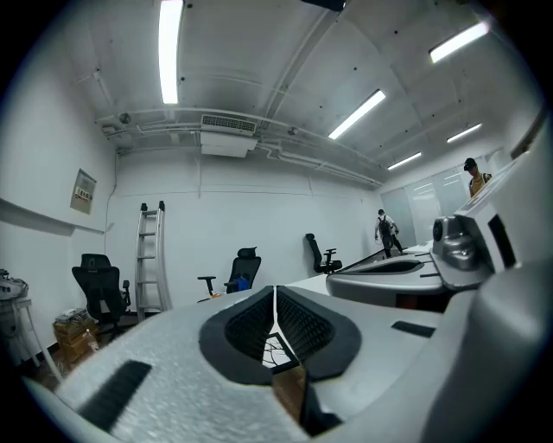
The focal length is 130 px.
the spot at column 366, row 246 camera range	396.0 cm.
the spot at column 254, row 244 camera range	248.9 cm.
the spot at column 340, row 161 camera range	378.7 cm.
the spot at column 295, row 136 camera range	274.2 cm.
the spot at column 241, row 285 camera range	119.3 cm.
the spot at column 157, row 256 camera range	154.7 cm.
